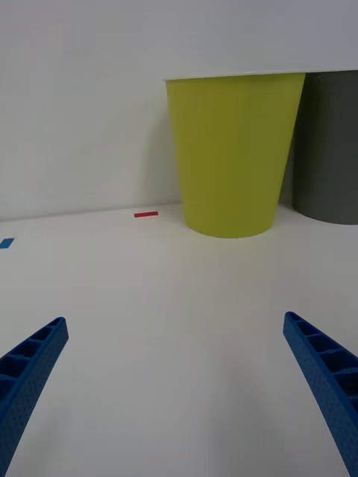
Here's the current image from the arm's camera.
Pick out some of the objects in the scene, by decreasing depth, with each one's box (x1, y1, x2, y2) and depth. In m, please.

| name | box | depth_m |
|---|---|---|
| dark gray bin | [292, 71, 358, 224] | 0.463 |
| yellow-green bin | [166, 73, 304, 238] | 0.381 |

